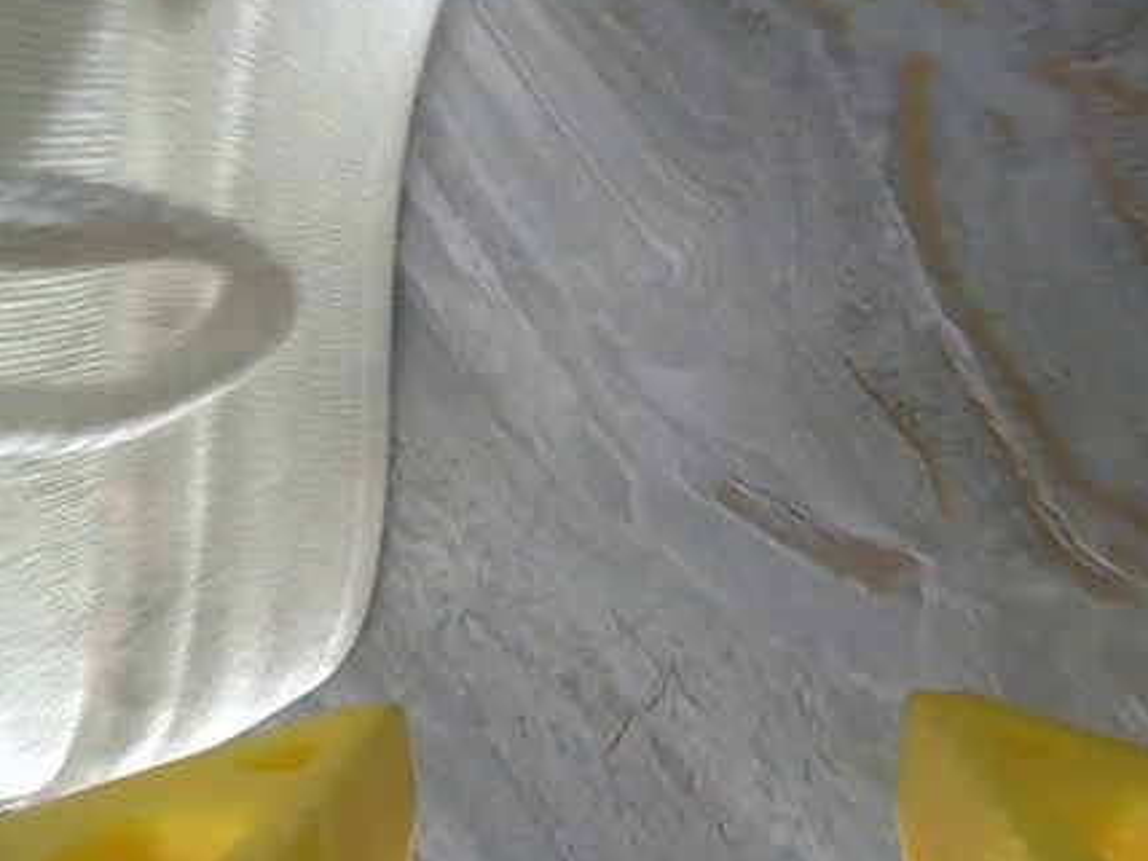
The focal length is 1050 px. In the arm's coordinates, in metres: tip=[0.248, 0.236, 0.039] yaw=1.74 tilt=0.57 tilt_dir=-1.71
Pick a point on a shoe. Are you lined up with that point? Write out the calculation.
Shoe: pixel (79, 191)
Spot straight below the gripper: (787, 608)
Gap right in the image ≈ -0.042 m
Gap up in the image ≈ 0.051 m
Image right, in the arm's axes = (cos(yaw), sin(yaw)) = (cos(1.74), sin(1.74)) = (-0.168, 0.986)
Image up, in the arm's axes = (-sin(yaw), cos(yaw)) = (-0.986, -0.168)
Move = gap right · image right + gap up · image up = -0.042 · (-0.168, 0.986) + 0.051 · (-0.986, -0.168) = (-0.043, -0.050) m
Target = tip + move = (0.248, 0.236) + (-0.043, -0.050) = (0.205, 0.186) m
Distance to move = √((-0.043)² + (-0.050)²) = 0.066 m
Lined up (within 0.02 m)? 0.066 ≥ 0.02, so no
